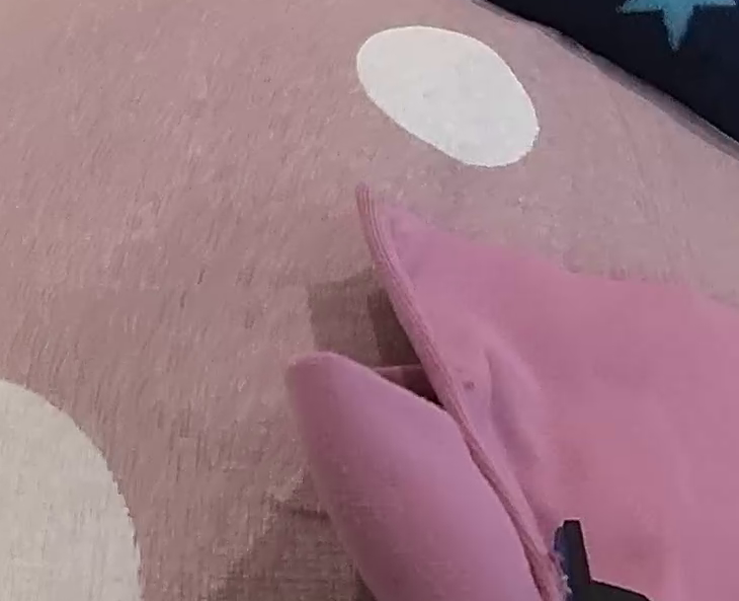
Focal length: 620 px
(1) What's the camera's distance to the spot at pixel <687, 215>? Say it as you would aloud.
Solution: twenty-two centimetres
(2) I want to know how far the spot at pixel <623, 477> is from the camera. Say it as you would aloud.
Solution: thirteen centimetres
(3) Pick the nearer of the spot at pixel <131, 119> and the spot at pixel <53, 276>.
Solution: the spot at pixel <53, 276>
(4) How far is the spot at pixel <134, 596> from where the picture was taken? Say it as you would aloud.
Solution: nine centimetres
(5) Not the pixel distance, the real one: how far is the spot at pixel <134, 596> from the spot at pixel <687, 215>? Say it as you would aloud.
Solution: twenty-two centimetres
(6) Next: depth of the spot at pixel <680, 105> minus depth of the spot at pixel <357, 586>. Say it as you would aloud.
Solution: seventeen centimetres
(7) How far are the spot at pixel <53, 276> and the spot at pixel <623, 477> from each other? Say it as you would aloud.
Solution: fourteen centimetres
